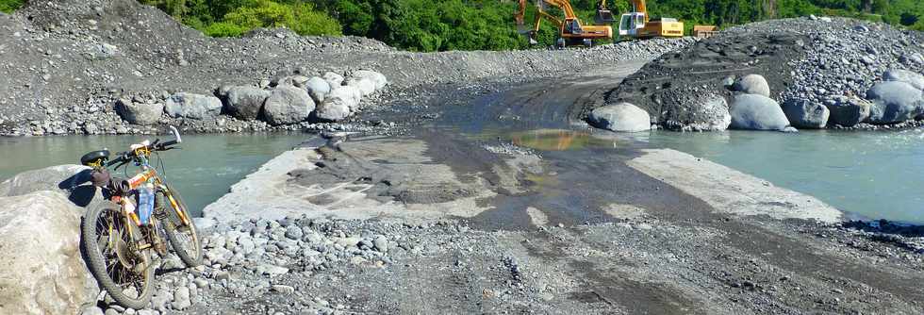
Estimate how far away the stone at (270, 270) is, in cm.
686.3
